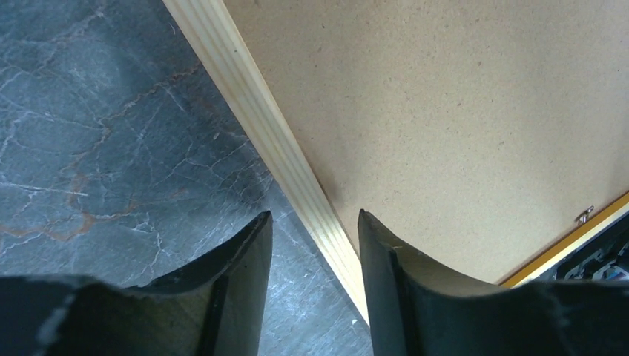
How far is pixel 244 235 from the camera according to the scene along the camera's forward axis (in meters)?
0.112

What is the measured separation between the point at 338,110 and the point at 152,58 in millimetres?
70

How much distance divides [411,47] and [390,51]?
0.034 feet

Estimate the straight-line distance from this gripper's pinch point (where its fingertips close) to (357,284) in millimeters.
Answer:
62

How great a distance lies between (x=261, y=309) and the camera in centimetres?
12.2

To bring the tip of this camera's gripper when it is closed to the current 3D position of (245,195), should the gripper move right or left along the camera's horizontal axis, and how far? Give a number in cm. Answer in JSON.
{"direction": "left", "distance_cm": 3.2}

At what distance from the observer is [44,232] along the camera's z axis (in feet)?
0.392

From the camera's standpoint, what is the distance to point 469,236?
0.225 m

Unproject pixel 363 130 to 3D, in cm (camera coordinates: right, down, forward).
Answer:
(2.0, -2.2, 14.4)

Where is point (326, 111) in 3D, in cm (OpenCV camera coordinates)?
(0.3, -2.8, 13.2)

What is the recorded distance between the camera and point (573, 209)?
10.67 inches

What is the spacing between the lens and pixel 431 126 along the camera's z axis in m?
0.159

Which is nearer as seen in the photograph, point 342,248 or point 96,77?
point 96,77

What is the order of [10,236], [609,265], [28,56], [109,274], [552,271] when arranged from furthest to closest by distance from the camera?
1. [609,265]
2. [552,271]
3. [109,274]
4. [10,236]
5. [28,56]

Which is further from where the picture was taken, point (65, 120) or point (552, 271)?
point (552, 271)

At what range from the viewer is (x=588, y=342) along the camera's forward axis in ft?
0.099

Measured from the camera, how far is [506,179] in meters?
0.210

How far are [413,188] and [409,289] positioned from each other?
0.113 metres

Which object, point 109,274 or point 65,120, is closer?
point 65,120

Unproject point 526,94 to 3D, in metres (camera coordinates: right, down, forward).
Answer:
(0.114, -0.047, 0.177)

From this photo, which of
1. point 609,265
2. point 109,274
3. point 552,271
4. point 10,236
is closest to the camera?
point 10,236

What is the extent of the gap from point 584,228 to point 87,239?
0.378 metres

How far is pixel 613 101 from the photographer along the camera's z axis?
21.5cm

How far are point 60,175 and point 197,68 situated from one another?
6.2 cm

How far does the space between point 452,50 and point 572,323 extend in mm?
137

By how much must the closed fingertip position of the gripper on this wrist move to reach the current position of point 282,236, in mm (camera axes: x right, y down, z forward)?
(-18, 12, 19)

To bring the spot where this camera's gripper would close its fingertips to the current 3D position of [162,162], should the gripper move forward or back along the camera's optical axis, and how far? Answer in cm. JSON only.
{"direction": "back", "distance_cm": 2.4}
